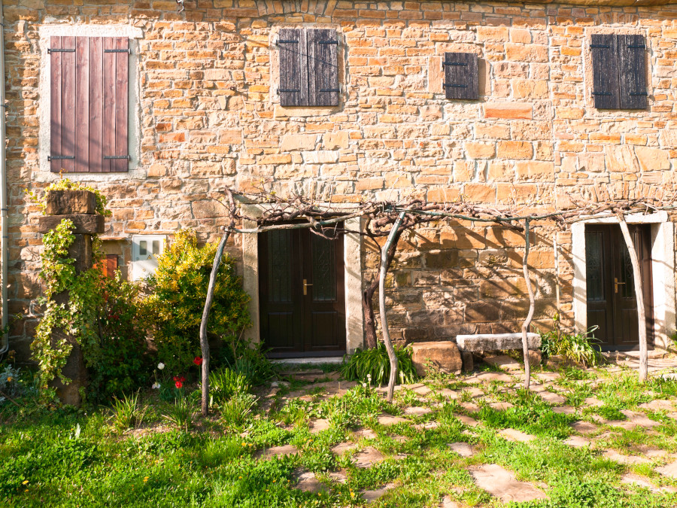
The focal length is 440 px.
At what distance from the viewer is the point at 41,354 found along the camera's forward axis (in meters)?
4.03

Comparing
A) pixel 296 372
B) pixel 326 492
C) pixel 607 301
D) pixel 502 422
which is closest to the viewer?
pixel 326 492

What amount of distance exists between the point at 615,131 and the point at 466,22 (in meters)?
2.58

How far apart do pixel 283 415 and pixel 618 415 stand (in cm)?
297

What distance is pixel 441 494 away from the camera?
2732mm

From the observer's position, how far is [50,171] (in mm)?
5418

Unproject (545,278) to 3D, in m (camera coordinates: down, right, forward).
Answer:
(0.33, 2.86, 6.00)

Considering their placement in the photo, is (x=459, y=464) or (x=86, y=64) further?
(x=86, y=64)

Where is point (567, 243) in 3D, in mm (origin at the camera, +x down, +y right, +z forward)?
(-145, 3163, 6012)

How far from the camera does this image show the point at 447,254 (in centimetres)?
586

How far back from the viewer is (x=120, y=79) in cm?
550

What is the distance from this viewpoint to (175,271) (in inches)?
196

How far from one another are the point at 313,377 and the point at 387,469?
2.26 meters

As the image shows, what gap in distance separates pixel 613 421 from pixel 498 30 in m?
5.04

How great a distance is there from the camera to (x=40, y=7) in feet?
17.8

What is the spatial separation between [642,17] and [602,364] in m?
4.91

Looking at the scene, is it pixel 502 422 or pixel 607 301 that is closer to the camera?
pixel 502 422

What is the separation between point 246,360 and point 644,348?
4.27 m

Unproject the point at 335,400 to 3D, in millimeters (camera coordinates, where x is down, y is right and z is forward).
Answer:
(1400, -25, 4156)

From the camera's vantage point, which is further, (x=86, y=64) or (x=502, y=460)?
(x=86, y=64)

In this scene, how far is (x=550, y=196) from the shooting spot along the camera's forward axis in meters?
5.98

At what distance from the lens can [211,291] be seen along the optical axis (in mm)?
4137

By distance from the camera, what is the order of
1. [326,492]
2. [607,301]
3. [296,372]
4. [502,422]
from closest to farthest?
[326,492], [502,422], [296,372], [607,301]
